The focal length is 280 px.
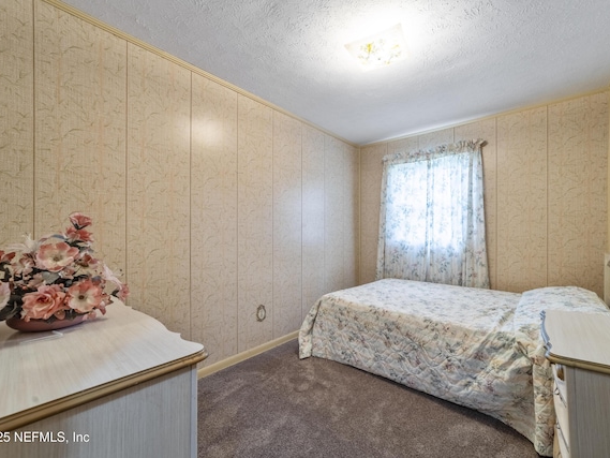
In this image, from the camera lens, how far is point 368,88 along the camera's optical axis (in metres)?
2.37

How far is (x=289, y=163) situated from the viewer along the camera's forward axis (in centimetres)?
293

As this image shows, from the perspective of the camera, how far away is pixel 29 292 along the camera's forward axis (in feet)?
2.99

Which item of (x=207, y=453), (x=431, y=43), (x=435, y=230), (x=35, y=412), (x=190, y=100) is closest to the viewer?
(x=35, y=412)

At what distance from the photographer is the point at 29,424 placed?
55cm

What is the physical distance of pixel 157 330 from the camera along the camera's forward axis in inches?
37.3

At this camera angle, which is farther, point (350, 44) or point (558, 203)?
point (558, 203)

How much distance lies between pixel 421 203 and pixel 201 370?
2.88 metres

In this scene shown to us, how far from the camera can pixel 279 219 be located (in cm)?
280

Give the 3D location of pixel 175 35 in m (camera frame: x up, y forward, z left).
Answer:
(1.24, 1.80, 0.83)

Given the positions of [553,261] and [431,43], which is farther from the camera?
[553,261]

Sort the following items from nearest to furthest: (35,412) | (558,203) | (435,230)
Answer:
(35,412)
(558,203)
(435,230)

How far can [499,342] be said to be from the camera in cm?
165

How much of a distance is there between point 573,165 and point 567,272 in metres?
0.99

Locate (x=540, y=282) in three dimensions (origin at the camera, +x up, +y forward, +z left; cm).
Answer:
(-52, 261, -230)

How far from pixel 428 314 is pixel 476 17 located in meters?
1.94

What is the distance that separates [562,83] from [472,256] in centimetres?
172

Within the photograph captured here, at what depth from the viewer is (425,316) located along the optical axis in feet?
6.64

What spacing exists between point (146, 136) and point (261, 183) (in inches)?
39.1

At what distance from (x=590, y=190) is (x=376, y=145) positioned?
2255 millimetres

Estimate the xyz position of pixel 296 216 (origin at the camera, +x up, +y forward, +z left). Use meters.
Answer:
(0.14, 3.00, 0.09)

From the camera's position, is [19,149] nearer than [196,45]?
Yes

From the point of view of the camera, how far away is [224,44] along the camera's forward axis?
1.87 m
